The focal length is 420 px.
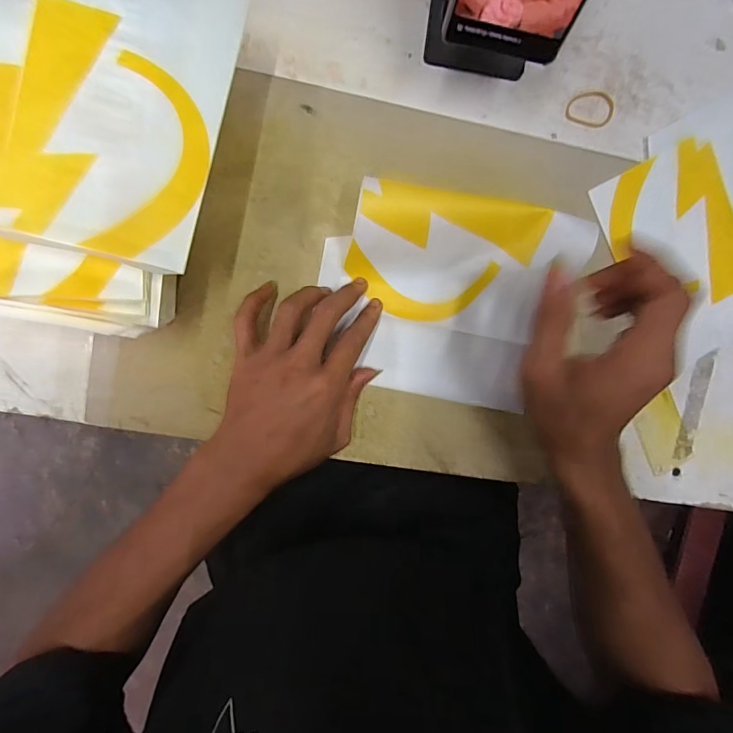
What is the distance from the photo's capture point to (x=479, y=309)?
1.099 ft

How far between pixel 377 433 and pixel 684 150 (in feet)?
1.138

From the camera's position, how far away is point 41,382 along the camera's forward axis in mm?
323

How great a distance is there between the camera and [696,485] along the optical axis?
0.383 m

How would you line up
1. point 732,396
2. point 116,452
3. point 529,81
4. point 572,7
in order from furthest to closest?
point 116,452 > point 732,396 > point 529,81 > point 572,7

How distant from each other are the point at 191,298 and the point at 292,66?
0.189 meters

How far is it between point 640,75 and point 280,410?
0.392m

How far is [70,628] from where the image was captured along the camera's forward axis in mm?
283

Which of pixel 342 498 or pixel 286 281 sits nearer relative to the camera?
pixel 286 281

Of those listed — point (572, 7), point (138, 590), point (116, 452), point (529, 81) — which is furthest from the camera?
point (116, 452)

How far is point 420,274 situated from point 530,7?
0.559ft

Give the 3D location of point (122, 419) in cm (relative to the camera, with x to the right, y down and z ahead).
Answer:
(-19.3, 4.2, 33.0)

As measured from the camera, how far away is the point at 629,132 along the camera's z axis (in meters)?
0.343

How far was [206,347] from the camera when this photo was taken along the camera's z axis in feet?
1.070

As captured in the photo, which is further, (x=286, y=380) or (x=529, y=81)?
(x=529, y=81)

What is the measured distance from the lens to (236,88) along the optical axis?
303 millimetres

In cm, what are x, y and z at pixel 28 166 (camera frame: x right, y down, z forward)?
(-19.9, -11.8, 24.6)

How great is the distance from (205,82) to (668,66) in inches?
14.39

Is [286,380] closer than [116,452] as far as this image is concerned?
Yes

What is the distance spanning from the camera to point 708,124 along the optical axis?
350 millimetres

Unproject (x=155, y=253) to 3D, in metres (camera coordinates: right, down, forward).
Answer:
(-0.126, -0.068, 0.249)

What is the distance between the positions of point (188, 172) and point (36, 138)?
0.290ft

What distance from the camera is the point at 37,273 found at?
259 millimetres
